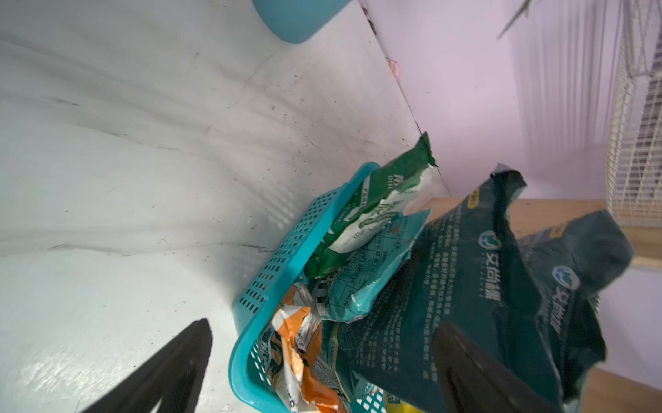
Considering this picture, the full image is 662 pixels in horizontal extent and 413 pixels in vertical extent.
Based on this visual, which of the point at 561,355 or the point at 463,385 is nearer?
the point at 463,385

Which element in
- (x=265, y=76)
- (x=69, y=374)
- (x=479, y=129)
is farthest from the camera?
(x=479, y=129)

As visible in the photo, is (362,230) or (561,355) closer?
(561,355)

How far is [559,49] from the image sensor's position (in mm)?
360

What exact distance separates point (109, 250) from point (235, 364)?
0.479ft

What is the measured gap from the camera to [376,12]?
429 millimetres

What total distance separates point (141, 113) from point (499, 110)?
59.0cm

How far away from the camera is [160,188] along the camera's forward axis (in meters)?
0.227

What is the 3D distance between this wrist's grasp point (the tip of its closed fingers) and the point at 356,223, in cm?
13.6

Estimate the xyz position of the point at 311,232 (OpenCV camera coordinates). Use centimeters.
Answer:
(-1.4, 2.6, 22.5)

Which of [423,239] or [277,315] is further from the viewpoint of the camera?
[423,239]

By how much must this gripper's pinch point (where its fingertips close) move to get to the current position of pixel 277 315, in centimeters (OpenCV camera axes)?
(-3.5, 2.5, 7.3)

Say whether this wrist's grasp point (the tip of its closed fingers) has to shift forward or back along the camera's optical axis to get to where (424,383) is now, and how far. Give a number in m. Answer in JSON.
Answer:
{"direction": "forward", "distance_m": 0.065}

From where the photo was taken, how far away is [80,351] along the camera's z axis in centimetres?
19.3

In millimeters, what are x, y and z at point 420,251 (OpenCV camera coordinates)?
(101, 48, 249)

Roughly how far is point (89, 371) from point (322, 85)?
401 mm

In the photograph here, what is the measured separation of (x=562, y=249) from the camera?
0.697ft

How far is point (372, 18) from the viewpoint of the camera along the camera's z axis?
44.0 centimetres

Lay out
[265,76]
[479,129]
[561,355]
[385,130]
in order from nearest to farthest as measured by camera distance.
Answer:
1. [561,355]
2. [265,76]
3. [385,130]
4. [479,129]

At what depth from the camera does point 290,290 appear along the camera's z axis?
9.09 inches

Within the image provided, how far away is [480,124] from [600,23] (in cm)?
20.5

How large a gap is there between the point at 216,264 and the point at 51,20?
0.231 metres

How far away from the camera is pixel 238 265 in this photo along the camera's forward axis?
0.283 meters

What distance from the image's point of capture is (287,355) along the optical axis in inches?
6.44

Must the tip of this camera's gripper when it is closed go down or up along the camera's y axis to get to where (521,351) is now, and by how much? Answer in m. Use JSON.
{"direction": "down", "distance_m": 0.030}

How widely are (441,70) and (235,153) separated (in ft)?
1.392

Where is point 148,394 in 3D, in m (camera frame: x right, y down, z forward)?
(-0.048, 0.048, 0.063)
